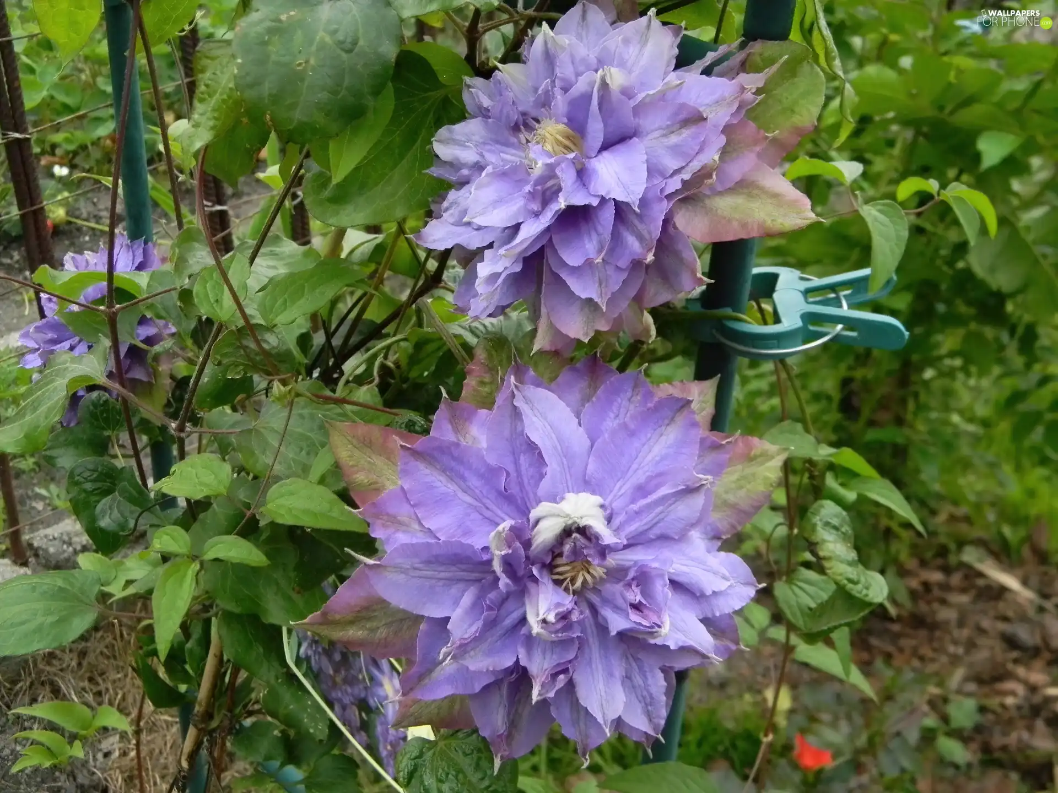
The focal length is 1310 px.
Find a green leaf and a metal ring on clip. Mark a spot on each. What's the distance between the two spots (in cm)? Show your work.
Green leaf: at (392, 153), depth ≈ 36.2 cm
Metal ring on clip: at (792, 348), depth ≈ 40.0 cm
Difference in the image plane ≈ 12.9 cm
Depth difference = 40.0 − 36.2 = 3.8 cm
Straight-line distance = √(difference in the image plane² + depth difference²) = √(12.9² + 3.8²) = 13.4 cm
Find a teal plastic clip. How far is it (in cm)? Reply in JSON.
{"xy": [807, 316], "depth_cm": 40.9}
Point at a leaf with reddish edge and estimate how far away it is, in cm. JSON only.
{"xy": [745, 208], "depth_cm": 32.9}
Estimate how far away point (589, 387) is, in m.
0.345
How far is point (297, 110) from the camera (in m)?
0.318
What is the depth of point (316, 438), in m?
0.388
